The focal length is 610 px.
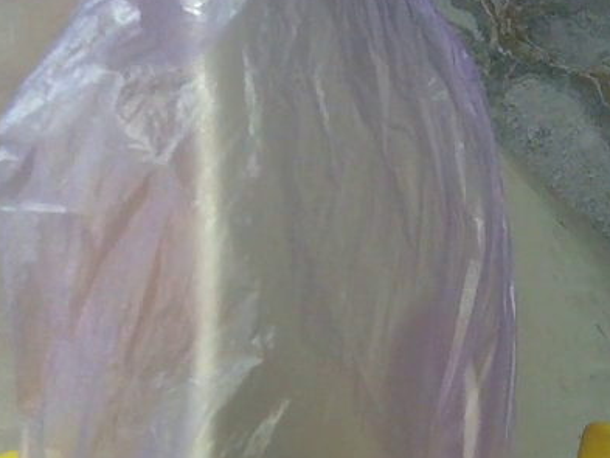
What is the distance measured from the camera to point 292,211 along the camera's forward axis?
0.062 metres

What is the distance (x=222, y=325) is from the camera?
56mm

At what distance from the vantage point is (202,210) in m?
0.057

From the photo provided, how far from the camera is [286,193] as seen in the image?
6.2 cm

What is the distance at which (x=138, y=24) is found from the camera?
0.064 meters

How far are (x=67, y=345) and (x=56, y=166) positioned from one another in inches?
0.70

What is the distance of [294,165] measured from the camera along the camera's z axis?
0.064m

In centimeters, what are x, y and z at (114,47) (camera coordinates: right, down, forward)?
(-1.9, -1.8, 6.2)

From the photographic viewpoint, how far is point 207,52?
0.062 metres

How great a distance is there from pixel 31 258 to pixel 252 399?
25 millimetres

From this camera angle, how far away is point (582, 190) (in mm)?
331

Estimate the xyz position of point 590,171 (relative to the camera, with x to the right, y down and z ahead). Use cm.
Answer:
(16.1, -3.2, 33.1)

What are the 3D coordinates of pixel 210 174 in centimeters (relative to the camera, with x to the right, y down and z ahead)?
(-0.9, -0.5, 5.7)

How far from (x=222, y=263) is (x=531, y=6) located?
1.263 feet

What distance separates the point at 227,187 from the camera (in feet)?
0.189

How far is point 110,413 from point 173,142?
0.027 m
